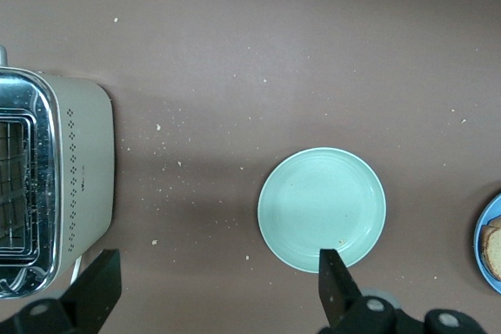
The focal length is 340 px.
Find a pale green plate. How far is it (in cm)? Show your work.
Pixel: (321, 201)
Edges: (258, 220), (384, 197)
Apparent span = sqrt((384 - 258)**2 + (220 - 197)**2) = 128 px
True span ~ 19.9 cm
Distance = focal length * true span / apparent span = 340 * 19.9 / 128 = 52.9 cm
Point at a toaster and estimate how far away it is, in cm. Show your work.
Pixel: (39, 129)
Edges: (37, 72), (37, 290)
Apparent span = 290 - 72 = 218 px
True span ~ 23.5 cm
Distance = focal length * true span / apparent span = 340 * 23.5 / 218 = 36.7 cm
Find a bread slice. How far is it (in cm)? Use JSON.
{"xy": [498, 236], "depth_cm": 52.1}
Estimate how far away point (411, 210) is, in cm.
54.3
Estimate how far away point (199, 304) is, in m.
0.549
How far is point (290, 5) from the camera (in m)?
0.521
